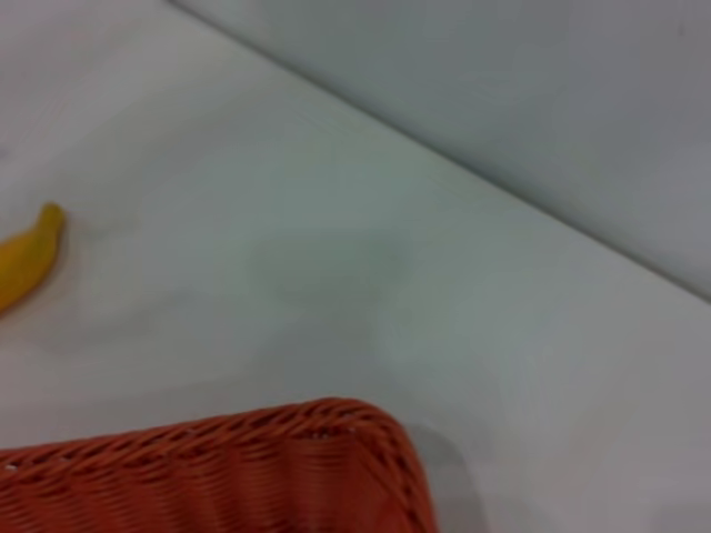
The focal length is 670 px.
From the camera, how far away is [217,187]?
1.814 ft

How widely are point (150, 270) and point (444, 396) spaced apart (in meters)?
0.237

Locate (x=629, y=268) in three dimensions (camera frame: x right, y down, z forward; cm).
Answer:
(19.4, 0.0, 49.3)

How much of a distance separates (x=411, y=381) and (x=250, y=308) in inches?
4.98

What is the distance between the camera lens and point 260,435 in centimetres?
33.4

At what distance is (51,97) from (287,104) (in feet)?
0.727

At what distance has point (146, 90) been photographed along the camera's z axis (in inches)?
24.86

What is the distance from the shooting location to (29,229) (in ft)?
1.716

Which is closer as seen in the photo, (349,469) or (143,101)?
(349,469)

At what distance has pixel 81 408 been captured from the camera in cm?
44.1

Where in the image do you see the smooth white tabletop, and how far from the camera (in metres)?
(334, 223), 0.524 metres

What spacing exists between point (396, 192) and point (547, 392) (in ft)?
0.658

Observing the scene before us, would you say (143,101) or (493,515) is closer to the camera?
(493,515)

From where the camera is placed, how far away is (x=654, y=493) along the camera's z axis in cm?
39.4

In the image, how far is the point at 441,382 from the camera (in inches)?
17.25

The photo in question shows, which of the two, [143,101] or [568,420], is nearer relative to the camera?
[568,420]

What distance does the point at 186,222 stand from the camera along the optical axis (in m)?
0.530

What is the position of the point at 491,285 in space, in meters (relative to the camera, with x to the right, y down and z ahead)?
(0.092, 0.013, 0.483)
